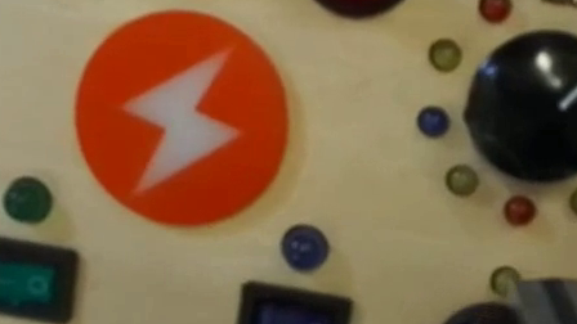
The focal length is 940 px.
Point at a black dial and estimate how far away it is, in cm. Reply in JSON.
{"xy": [546, 97], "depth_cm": 16.0}
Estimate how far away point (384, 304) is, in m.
0.179
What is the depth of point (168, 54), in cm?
17.1
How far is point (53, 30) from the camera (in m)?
0.173
